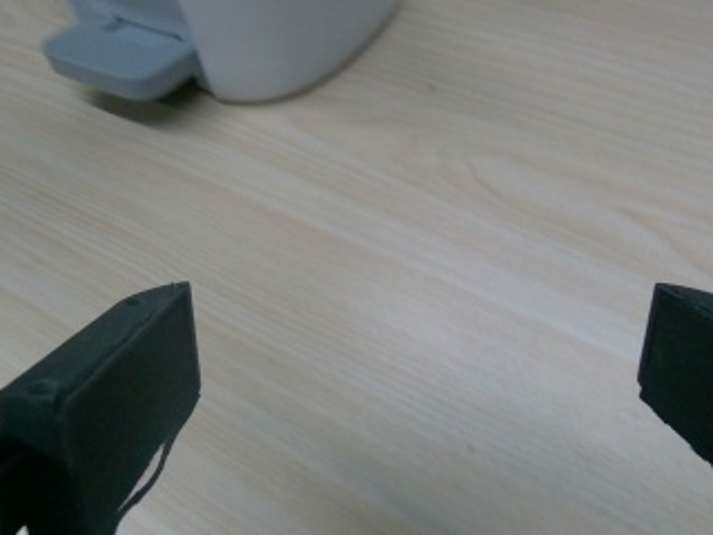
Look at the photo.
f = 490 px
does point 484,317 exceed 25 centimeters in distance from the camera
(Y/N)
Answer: N
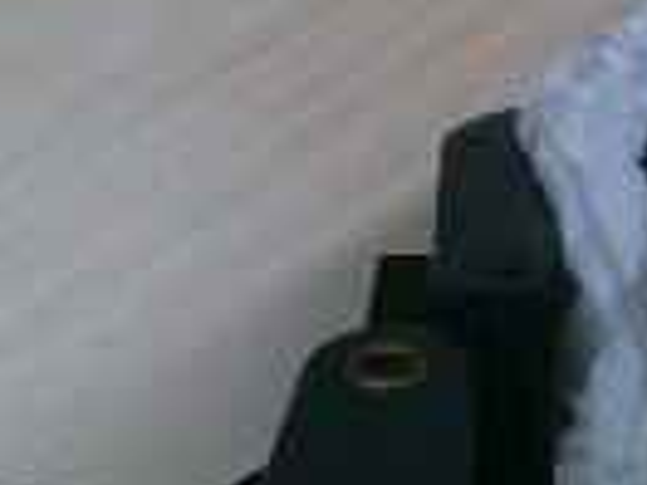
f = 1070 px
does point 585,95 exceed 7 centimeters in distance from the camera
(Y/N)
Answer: Y
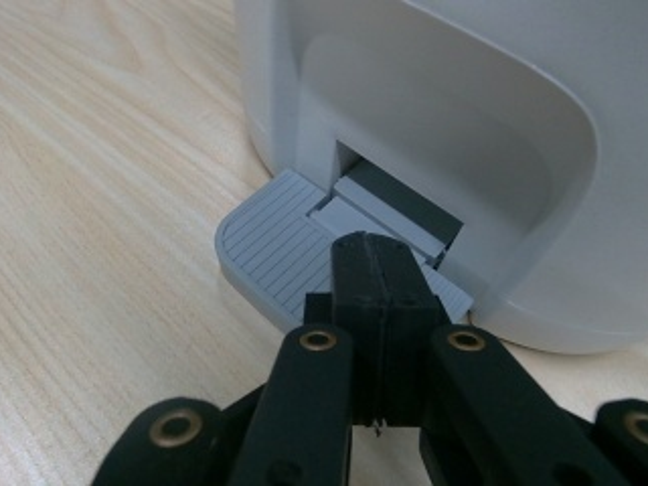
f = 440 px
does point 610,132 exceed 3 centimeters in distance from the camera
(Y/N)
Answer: Y
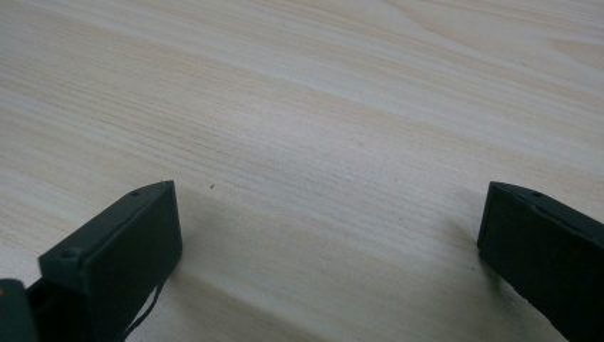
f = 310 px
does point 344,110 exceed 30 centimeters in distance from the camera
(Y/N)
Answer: N
